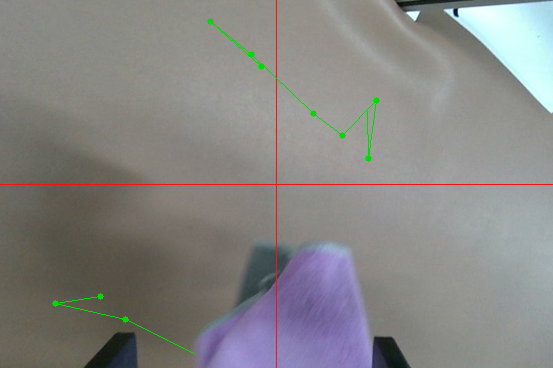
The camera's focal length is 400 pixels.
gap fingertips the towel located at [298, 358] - 5.9 cm
